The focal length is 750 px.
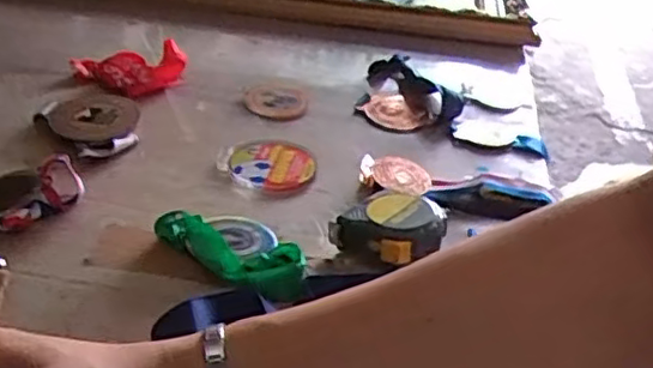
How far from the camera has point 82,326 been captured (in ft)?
1.449

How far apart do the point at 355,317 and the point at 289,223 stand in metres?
0.217

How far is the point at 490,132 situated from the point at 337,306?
38.9 cm

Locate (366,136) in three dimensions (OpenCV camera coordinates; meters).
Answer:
(0.036, -0.043, 0.673)

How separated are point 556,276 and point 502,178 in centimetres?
30.4

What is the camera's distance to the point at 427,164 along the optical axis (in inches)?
24.90

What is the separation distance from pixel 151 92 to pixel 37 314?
322 millimetres

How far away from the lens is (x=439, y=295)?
1.079 ft

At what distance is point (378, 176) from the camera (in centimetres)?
60.5

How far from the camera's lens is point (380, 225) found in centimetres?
49.0

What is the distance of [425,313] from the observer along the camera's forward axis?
1.077 ft

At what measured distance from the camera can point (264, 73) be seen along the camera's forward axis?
77.7 cm

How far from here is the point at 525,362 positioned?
32.6 cm

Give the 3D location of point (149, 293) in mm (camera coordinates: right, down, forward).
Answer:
(-111, 68, 465)

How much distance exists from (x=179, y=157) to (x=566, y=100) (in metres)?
2.278

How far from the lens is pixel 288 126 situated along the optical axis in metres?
0.676

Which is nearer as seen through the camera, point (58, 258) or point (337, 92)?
point (58, 258)

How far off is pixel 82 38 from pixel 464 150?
46.1cm

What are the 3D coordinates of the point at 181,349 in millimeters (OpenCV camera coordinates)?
(-67, 76, 342)

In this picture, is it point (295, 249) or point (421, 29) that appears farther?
point (421, 29)

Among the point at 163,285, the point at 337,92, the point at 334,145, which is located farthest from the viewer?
the point at 337,92

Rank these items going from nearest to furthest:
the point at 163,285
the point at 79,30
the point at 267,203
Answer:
the point at 163,285, the point at 267,203, the point at 79,30

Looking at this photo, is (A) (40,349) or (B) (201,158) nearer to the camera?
(A) (40,349)
